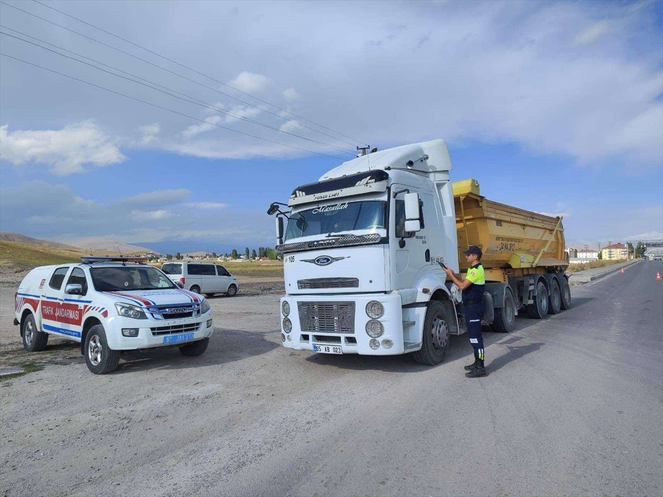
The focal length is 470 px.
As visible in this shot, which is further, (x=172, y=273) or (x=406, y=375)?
(x=172, y=273)

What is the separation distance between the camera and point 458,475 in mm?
3682

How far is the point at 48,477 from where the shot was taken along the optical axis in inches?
152

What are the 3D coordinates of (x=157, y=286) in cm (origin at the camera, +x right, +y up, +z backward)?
(-323, -71, -868)

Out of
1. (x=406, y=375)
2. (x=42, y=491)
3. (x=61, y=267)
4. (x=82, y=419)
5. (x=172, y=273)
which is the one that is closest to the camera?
(x=42, y=491)

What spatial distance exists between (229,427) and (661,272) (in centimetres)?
5754

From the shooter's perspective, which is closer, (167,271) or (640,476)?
(640,476)

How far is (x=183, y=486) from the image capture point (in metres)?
3.61

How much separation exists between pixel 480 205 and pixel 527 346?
3067 millimetres

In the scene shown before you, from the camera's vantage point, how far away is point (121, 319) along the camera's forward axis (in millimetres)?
7156

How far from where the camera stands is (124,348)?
7074 mm

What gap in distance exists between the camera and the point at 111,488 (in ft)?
11.9

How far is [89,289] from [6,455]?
13.0 feet

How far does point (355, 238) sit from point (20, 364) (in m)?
6.25

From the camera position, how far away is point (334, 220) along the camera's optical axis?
7270 millimetres

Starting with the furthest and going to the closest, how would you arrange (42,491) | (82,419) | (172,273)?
(172,273) → (82,419) → (42,491)

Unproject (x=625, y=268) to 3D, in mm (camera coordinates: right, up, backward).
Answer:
(41822, -2793, -66500)

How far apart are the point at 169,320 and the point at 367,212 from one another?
141 inches

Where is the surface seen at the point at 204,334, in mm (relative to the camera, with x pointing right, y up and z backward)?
(-2186, -1484, -8016)

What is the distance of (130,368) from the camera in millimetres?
7703

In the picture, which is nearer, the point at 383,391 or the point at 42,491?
the point at 42,491

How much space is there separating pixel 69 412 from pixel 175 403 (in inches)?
46.6

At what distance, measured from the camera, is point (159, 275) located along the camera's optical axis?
9.03 m
